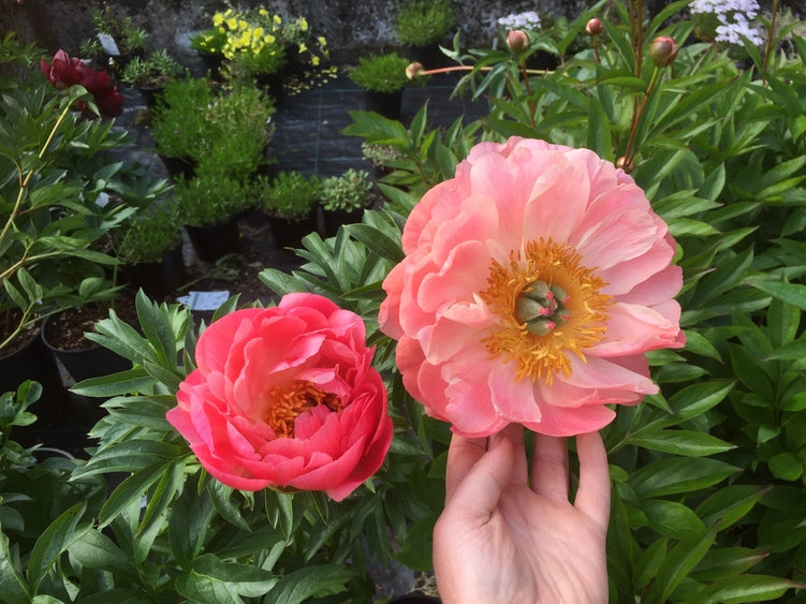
Operator: Give me the range from the camera to the yellow stamen cluster seen at (560, 336). I need it in mm.
Robot: 462 millimetres
Operator: I want to know how far the spot at pixel (539, 358) is from the camera. I need it in mm.
Robot: 454 millimetres
Operator: I want to know how far the yellow flowering plant seen at (262, 42) is from the camera. I need it in mm.
Robot: 1723 millimetres
Operator: depth check: the spot at pixel (439, 3) vs the large pink peony flower seen at (531, 291), which is farther
Robot: The spot at pixel (439, 3)
